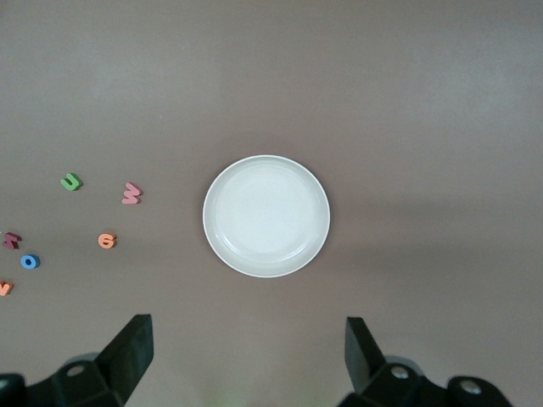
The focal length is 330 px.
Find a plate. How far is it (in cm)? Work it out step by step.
Position in the image: (266, 208)
Opposite edges: (203, 216), (329, 216)
Apparent span = 329 - 203 = 126 px
Physical span: about 19.8 cm
Distance from the camera = focal length * physical span / apparent span = 330 * 19.8 / 126 = 51.9 cm
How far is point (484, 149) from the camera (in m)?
0.507
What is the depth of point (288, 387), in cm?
61.3
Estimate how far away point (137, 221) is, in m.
0.541
